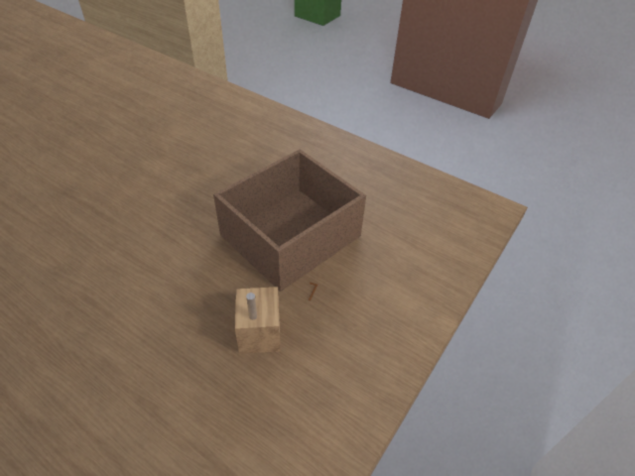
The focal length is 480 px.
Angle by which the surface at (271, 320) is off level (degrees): 1
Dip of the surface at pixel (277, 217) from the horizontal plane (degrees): 0
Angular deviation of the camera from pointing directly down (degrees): 43
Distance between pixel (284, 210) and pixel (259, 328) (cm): 27
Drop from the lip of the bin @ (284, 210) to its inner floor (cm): 8
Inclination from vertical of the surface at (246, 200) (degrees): 0
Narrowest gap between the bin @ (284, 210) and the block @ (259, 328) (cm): 4
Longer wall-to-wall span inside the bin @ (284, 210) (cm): 16
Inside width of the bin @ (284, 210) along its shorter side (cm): 14
